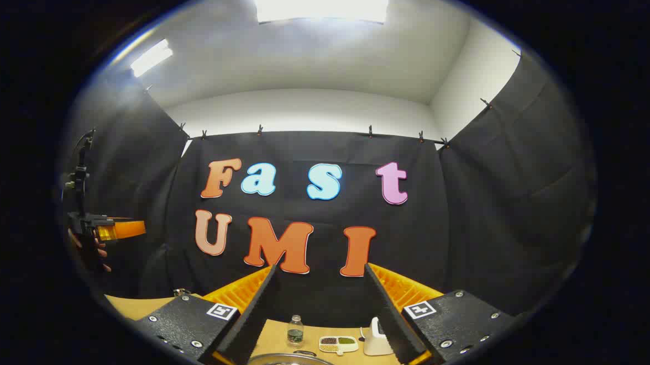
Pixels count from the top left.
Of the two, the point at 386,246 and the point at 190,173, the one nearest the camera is the point at 386,246.
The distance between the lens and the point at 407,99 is 72.2 inches.
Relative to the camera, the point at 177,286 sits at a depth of 21.9 inches.
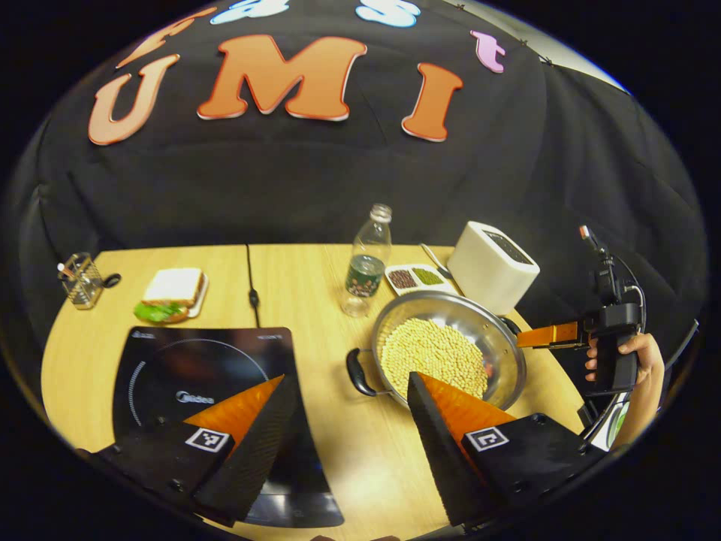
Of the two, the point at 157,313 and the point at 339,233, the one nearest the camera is the point at 157,313.
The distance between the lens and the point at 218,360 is 10.1 inches.
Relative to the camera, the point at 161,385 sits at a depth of 7.6 inches.
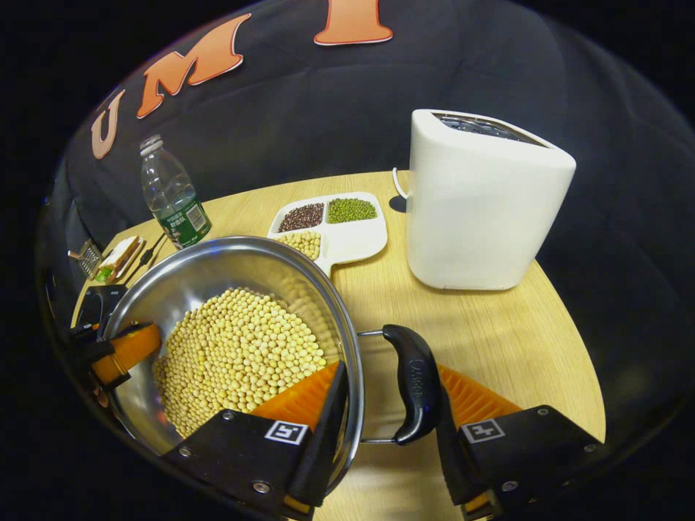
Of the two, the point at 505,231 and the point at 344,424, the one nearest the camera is the point at 344,424.
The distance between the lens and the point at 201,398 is 5.9 inches.
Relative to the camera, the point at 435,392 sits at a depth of 3.7 inches.
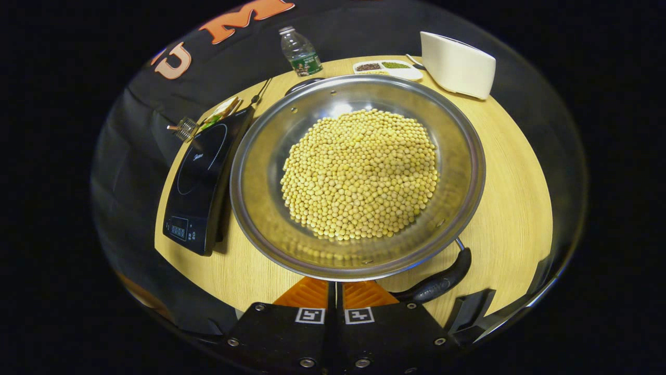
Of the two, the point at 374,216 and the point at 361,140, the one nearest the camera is the point at 374,216.
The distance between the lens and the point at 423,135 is 6.8 inches.
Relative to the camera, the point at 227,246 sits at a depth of 9.7 inches.
